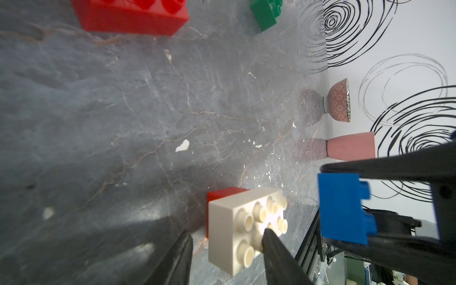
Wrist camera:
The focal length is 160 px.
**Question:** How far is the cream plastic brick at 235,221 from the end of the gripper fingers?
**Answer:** 0.019 m

